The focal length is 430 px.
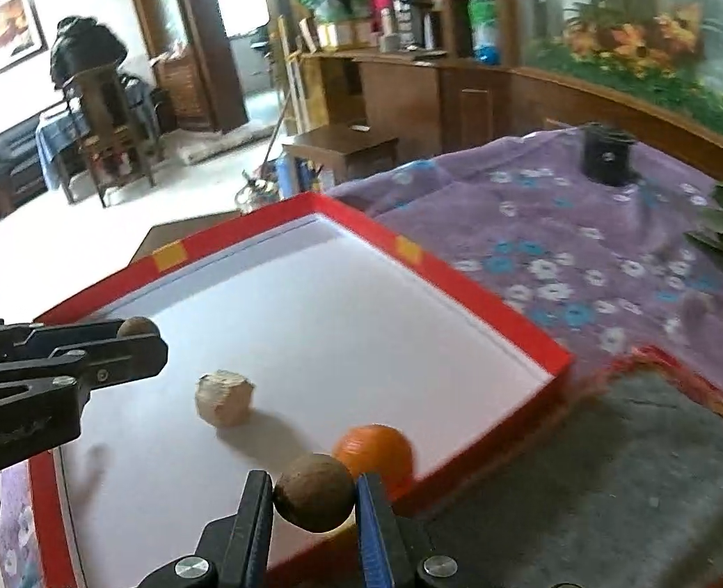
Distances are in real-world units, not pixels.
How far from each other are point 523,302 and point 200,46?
3718mm

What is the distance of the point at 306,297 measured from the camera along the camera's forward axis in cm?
28.6

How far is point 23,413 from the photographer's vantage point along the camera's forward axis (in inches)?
3.18

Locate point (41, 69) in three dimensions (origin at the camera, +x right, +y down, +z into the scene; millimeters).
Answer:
(-3076, -2549, 3060)

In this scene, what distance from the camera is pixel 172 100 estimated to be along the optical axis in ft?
12.453

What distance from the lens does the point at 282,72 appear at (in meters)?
2.042

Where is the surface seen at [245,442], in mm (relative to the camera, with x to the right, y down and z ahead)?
(-56, 72, 195)

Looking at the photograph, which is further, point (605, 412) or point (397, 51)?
point (397, 51)

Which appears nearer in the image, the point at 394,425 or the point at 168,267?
the point at 394,425

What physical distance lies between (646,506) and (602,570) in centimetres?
4.2

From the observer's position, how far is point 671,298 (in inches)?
10.77

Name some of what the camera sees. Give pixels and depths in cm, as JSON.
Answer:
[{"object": "pale beige fruit", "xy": [223, 399], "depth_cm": 18.7}, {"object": "grey mat", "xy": [616, 474], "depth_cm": 16.8}, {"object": "black cup", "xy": [609, 157], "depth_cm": 42.0}]

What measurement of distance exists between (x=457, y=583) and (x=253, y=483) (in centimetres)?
6.0

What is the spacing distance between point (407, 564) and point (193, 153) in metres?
3.409

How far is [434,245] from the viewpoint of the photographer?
13.36 inches

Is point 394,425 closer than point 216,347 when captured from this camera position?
Yes

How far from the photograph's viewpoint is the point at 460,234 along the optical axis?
1.154 ft

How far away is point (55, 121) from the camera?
250.1cm
